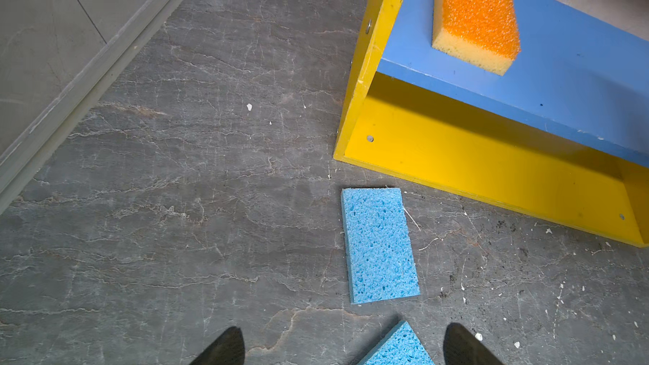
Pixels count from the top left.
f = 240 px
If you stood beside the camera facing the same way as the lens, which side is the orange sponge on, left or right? Right.
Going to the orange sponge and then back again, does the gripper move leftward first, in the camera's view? No.
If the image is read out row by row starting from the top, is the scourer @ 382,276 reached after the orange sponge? Yes.
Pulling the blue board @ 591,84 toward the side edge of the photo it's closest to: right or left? Right.
